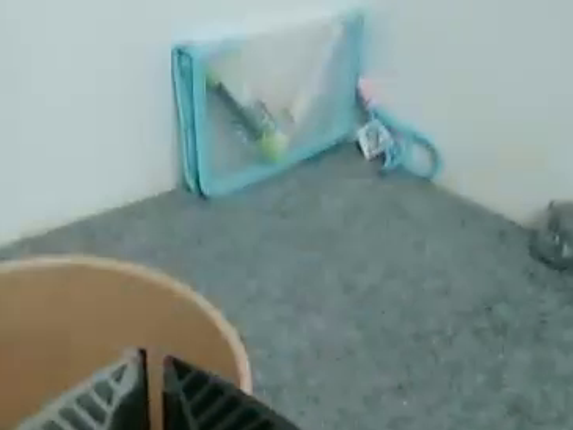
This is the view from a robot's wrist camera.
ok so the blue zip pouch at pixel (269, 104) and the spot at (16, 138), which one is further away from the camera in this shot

The blue zip pouch at pixel (269, 104) is the farther one.

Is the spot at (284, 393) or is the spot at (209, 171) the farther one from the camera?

The spot at (209, 171) lies farther out.

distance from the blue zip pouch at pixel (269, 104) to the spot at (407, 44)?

129 millimetres or so.

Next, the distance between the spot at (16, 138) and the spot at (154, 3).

128 millimetres

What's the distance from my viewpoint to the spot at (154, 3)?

It's 472 millimetres away.

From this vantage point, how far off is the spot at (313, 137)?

Its depth is about 627 millimetres.

